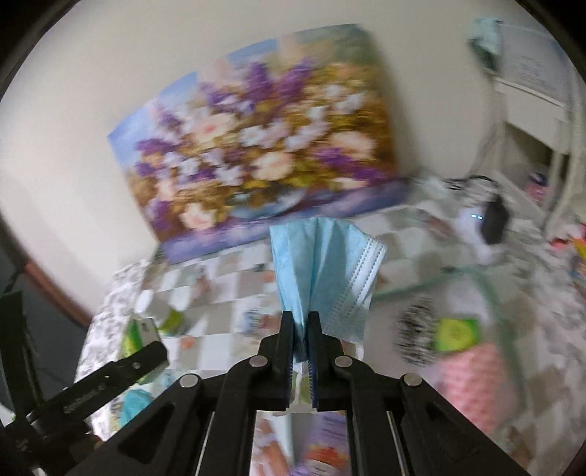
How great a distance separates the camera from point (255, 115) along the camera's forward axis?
34.6 centimetres

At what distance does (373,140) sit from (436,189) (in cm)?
19.6

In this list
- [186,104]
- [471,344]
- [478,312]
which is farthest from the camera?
[186,104]

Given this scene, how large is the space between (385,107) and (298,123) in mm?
171

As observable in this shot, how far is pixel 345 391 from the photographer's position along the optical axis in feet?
0.218

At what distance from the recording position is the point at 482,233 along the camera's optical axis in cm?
27.8

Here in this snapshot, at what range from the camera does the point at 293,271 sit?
0.131m

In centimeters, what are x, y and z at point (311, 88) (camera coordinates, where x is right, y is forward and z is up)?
(2.5, 31.7, 30.2)

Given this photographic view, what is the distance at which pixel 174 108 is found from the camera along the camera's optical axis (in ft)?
1.067

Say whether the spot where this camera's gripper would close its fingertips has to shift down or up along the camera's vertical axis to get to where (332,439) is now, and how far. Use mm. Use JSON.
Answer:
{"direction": "down", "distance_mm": 154}

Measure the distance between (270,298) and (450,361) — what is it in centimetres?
28.8

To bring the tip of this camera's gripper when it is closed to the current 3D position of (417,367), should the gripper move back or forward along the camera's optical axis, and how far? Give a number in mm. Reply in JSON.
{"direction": "forward", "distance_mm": 100}

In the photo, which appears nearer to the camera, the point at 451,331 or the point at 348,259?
the point at 348,259

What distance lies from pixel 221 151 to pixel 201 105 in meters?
0.107

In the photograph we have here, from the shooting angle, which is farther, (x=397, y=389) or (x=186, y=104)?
(x=186, y=104)

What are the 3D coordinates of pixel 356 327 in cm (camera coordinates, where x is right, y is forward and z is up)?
(3.7, 13.3, -4.3)

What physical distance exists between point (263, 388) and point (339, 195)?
0.414 m

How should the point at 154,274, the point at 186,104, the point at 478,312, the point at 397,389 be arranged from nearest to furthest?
the point at 397,389 < the point at 478,312 < the point at 186,104 < the point at 154,274

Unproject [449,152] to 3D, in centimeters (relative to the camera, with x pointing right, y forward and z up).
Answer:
(38.6, 43.0, 26.7)

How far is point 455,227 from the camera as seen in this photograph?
0.350m

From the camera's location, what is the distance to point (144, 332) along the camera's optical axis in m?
0.142

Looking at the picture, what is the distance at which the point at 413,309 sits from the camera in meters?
0.282

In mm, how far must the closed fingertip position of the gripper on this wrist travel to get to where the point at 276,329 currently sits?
221

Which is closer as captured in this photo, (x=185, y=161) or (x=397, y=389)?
(x=397, y=389)

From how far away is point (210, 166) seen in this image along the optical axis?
40.0 centimetres

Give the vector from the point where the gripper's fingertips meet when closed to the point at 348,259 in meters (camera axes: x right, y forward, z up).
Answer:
(0.030, 0.005, 0.036)
